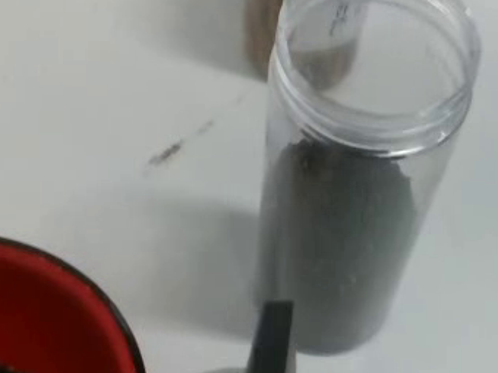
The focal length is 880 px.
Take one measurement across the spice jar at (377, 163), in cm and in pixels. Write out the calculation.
Real size ≈ 6.0 cm
Edge pixels: (266, 141), (441, 176)
Size in the image = sqrt((441 - 266)^2 + (176 - 141)^2) = 178 px
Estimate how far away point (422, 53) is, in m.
0.279
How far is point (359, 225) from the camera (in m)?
0.305
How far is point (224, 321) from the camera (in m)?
0.408
